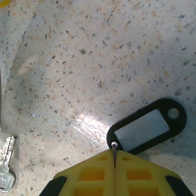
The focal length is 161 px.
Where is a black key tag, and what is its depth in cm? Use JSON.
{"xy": [145, 128], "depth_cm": 9.5}
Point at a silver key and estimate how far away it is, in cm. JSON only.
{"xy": [0, 171], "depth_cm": 14.1}
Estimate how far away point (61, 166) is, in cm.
12.0
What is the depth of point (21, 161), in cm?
13.3
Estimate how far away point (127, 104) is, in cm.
9.7
